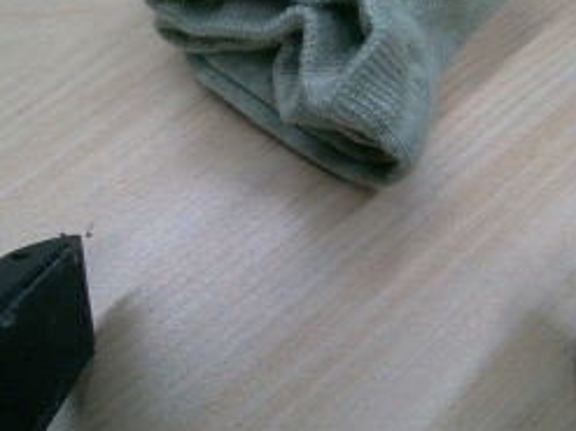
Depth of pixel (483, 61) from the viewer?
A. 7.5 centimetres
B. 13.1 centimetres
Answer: B.
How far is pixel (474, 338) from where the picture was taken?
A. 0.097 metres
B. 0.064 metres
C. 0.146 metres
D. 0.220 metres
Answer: A.
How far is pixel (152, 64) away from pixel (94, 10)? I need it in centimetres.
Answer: 2.7 centimetres
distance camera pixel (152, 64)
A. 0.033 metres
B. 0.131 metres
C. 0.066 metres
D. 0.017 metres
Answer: B.
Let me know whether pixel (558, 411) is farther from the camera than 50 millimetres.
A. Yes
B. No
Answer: A.
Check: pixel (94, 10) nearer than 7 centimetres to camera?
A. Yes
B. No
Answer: B.
